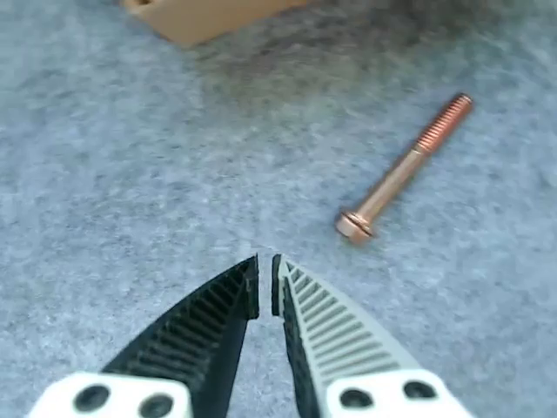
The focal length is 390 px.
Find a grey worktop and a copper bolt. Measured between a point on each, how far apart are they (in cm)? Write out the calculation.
Grey worktop: pixel (130, 173), depth: about 17.0 cm
Copper bolt: pixel (406, 168), depth: about 15.8 cm
Gap across the image: about 11.5 cm
Depth gap = 17.0 - 15.8 = 1.2 cm
Straight-line distance = sqrt(gap across the image^2 + depth gap^2) = sqrt(11.5^2 + 1.2^2) = 11.6 cm
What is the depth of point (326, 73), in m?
0.160
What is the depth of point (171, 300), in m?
0.185
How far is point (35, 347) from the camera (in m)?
0.194
